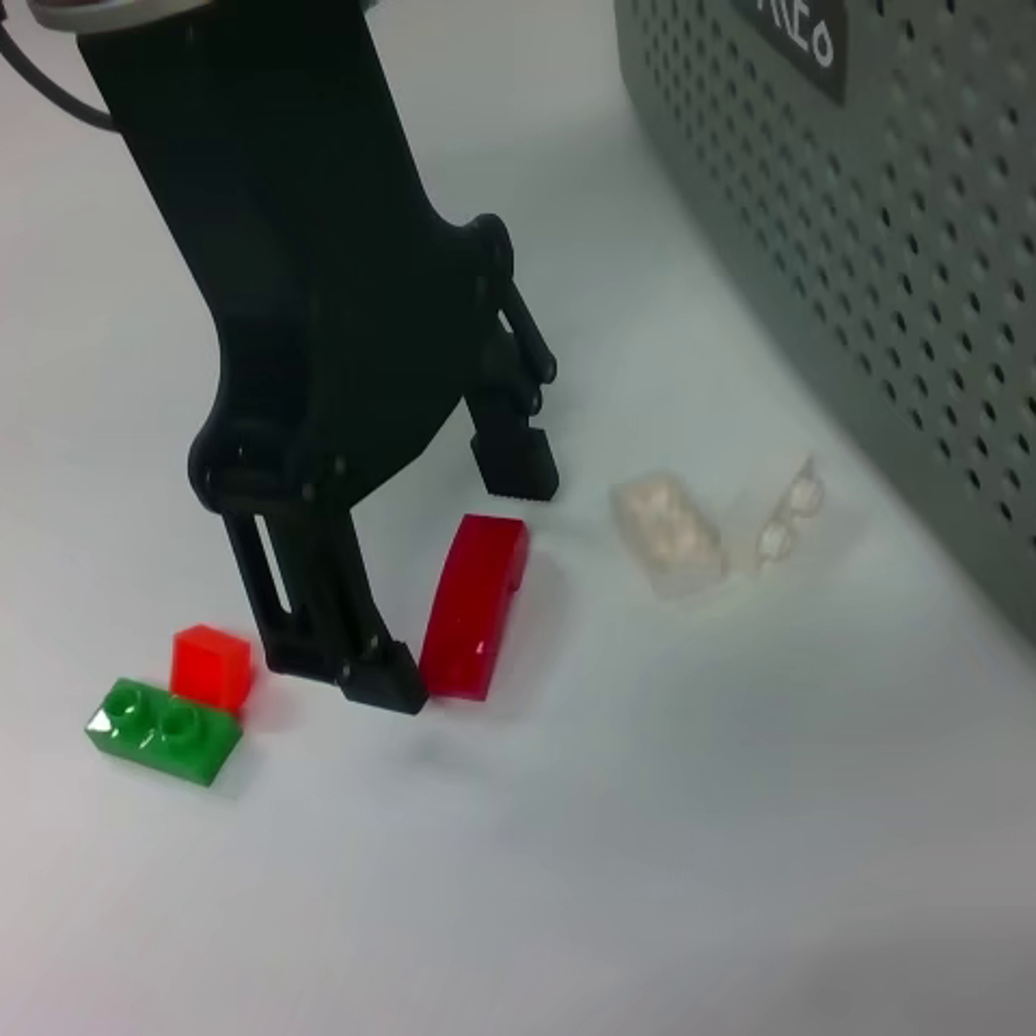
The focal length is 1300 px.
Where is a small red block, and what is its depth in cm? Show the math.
Location: (212, 663)
Opposite edges: (174, 655), (253, 683)
Size in the image = sqrt((253 - 174)^2 + (683 - 655)^2) = 84 px
True size: about 2.0 cm
Distance from the camera = focal length * true size / size in the image = 1300 * 2.0 / 84 = 31.0 cm
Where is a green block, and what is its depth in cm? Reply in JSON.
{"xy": [162, 730], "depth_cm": 29.7}
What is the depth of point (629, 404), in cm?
35.4
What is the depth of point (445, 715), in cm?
30.1
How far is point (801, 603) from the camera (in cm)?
30.7
